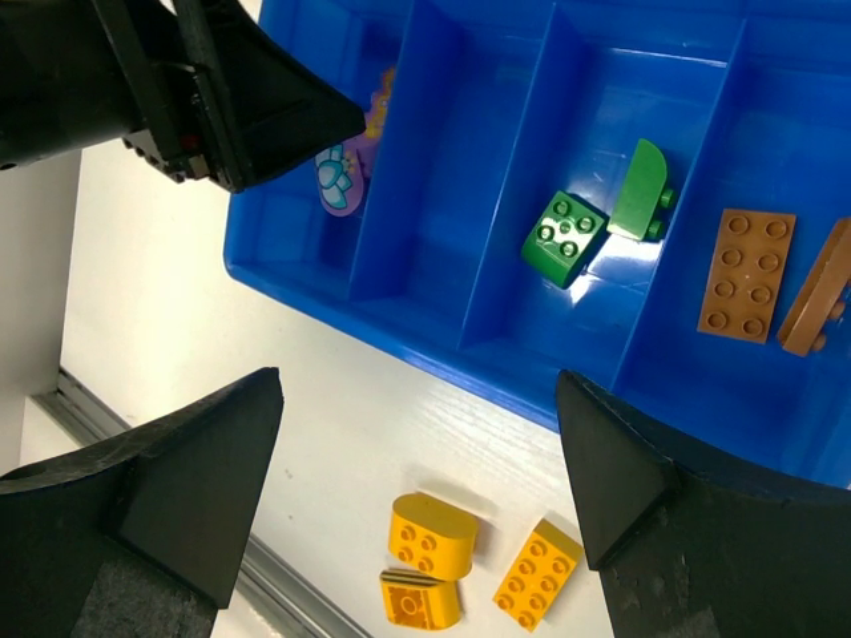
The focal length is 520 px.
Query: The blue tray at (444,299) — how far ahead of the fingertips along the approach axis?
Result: I'd say 6.0 inches.
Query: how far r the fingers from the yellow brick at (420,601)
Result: Approximately 11.5 inches.
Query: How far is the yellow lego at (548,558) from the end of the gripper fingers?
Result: Looks like 9.0 inches.
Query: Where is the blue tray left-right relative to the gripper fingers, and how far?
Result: 0.4 inches right, roughly.
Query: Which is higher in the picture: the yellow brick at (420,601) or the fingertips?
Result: The fingertips are higher in the picture.
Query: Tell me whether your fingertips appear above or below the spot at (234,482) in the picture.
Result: The fingertips appear above the spot at (234,482) in the picture.
